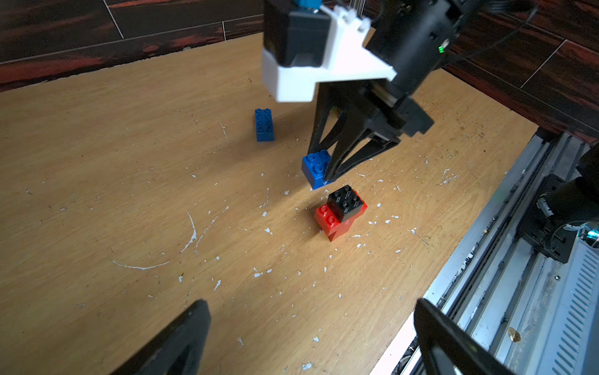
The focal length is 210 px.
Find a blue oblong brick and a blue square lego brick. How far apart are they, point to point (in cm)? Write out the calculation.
Blue oblong brick: at (264, 125), depth ≈ 38.7 cm
Blue square lego brick: at (314, 169), depth ≈ 22.1 cm
Gap in the image plane ≈ 12.4 cm
Depth gap = 38.7 − 22.1 = 16.6 cm
Straight-line distance = √(gap in the image plane² + depth gap²) = √(12.4² + 16.6²) = 20.7 cm
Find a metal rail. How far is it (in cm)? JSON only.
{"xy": [518, 260], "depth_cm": 33.0}
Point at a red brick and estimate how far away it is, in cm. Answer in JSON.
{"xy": [325, 219], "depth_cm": 26.1}
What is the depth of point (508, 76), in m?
0.560
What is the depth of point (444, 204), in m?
0.369
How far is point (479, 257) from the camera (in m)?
0.331
